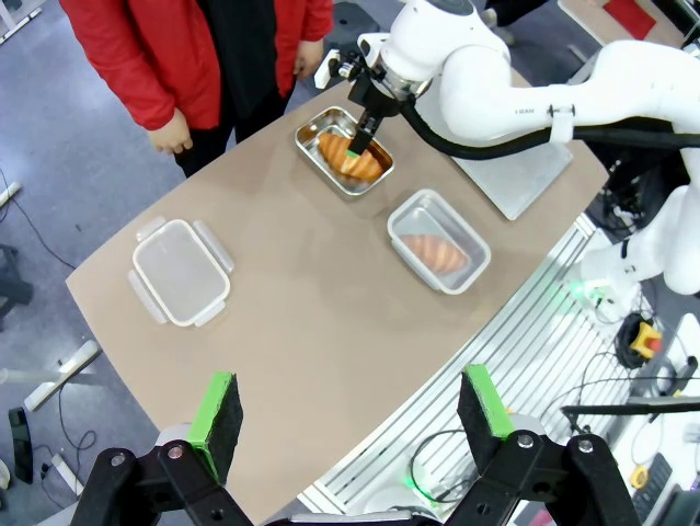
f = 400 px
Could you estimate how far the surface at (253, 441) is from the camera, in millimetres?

about 629 millimetres

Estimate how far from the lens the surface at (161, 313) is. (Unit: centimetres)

about 66.0 centimetres

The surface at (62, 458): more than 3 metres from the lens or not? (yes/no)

no

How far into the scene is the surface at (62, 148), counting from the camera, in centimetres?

about 160.3 centimetres

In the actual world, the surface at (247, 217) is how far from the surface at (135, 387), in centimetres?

about 38.2 centimetres

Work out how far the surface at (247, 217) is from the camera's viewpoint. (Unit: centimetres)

about 73.4 centimetres

